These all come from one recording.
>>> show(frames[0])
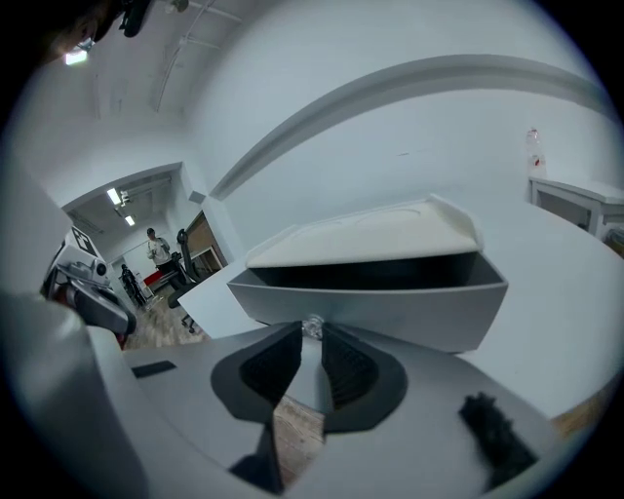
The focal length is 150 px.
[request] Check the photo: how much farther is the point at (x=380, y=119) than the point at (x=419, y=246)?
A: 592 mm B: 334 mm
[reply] A: 592 mm
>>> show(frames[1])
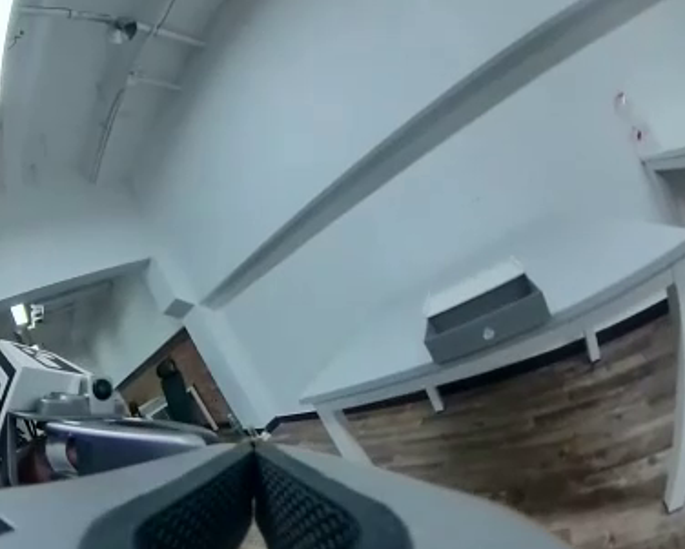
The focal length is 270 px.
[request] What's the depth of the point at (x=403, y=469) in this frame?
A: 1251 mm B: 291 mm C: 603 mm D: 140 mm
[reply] A: 1251 mm
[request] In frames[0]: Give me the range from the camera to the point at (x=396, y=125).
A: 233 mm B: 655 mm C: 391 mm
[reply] B: 655 mm
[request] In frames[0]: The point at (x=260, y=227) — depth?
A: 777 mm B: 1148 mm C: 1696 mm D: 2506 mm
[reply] C: 1696 mm
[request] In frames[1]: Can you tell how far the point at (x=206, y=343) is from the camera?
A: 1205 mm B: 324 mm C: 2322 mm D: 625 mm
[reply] C: 2322 mm
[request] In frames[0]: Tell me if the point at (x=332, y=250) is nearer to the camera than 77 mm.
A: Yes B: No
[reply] B: No
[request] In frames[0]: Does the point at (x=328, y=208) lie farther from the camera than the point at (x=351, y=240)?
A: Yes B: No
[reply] A: Yes
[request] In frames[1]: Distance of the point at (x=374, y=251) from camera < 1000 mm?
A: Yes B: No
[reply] B: No
